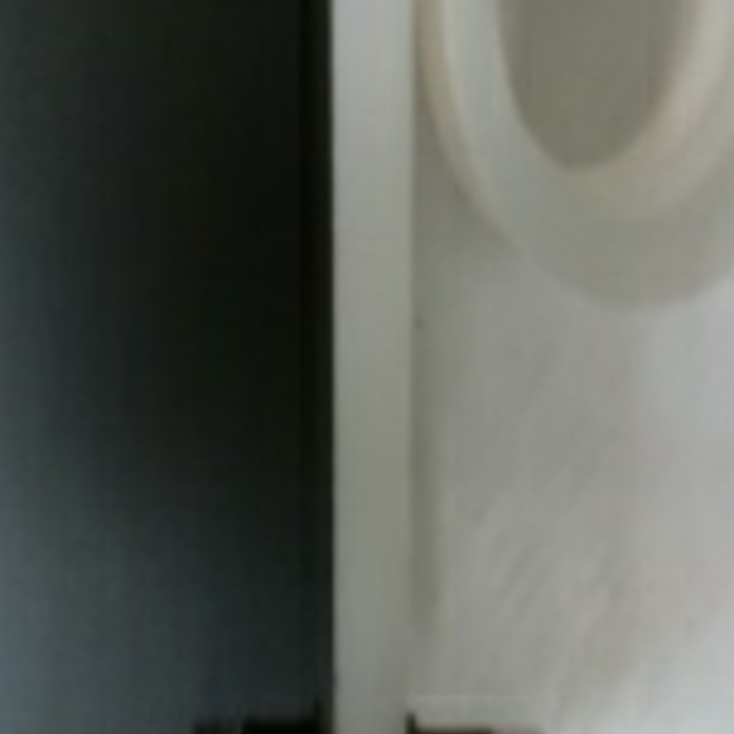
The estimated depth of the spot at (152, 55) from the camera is 95mm.
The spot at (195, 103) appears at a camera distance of 96mm.
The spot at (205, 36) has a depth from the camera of 95mm.
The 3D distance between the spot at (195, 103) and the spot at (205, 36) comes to 5mm.
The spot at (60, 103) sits 95mm from the camera.
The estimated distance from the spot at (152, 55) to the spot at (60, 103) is 12mm.
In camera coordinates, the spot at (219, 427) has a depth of 100mm.
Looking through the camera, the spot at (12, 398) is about 99mm away.
